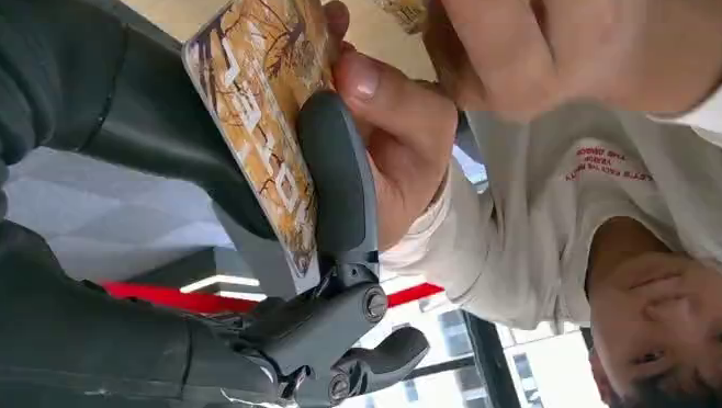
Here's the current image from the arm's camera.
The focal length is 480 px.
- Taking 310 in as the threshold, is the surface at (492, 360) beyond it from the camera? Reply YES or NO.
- NO
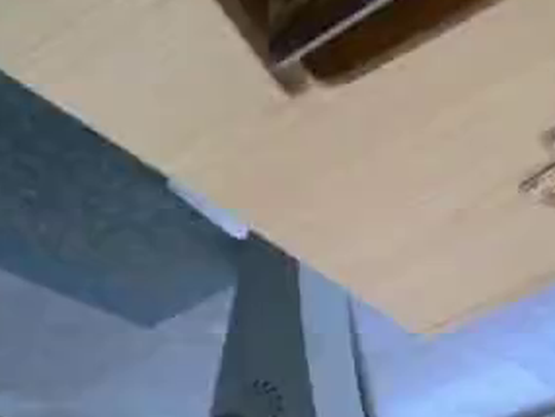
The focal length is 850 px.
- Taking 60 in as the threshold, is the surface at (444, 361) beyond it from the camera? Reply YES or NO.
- YES
